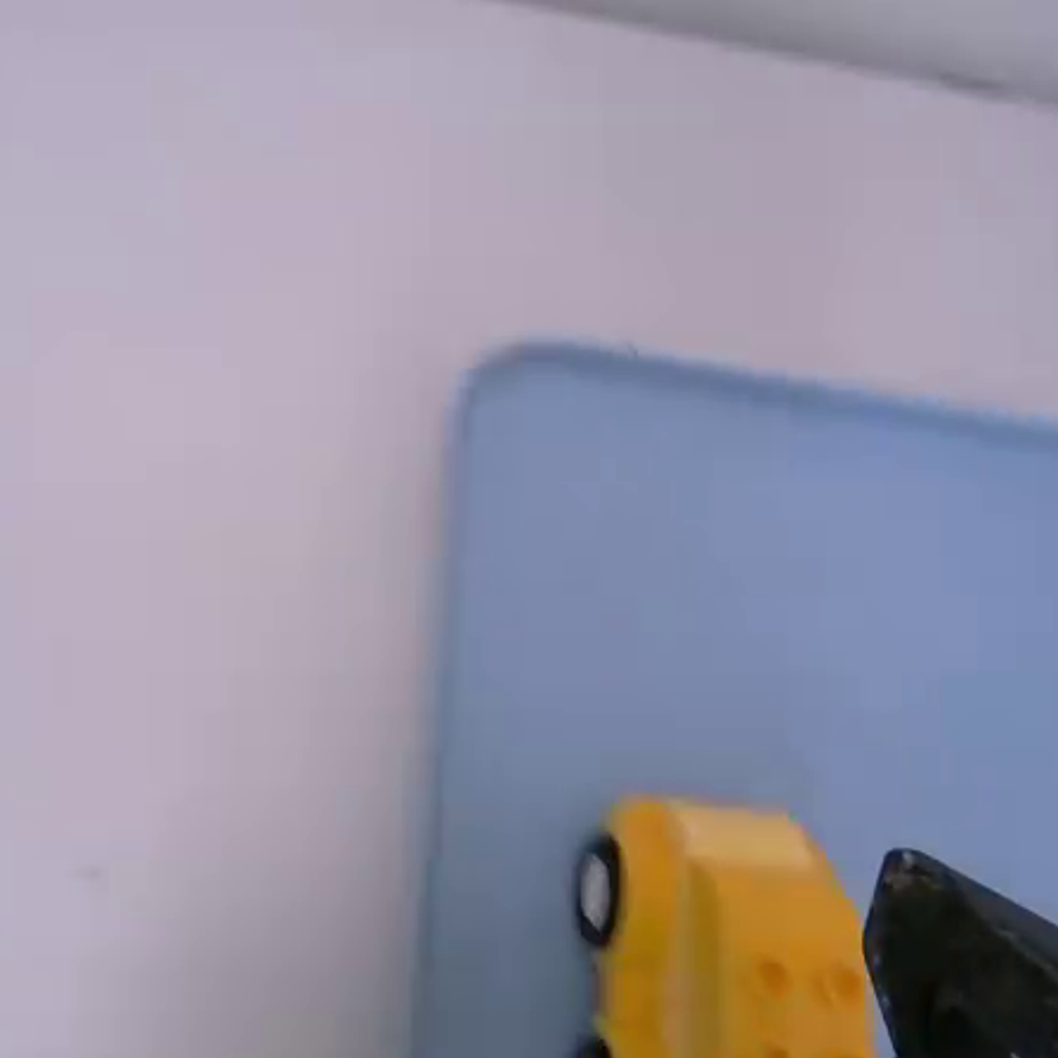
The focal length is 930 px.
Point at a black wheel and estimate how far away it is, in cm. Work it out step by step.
Location: (596, 877)
Opposite edges: (597, 839), (597, 945)
Size in the image = 945 - 839 = 106 px
Actual size ~ 2.6 cm
Distance from the camera = focal length * actual size / size in the image = 930 * 2.6 / 106 = 22.8 cm
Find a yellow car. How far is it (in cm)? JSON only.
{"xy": [719, 922], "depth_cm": 19.5}
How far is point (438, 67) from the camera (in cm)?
35.5
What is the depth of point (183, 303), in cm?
30.1
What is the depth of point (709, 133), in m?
0.364
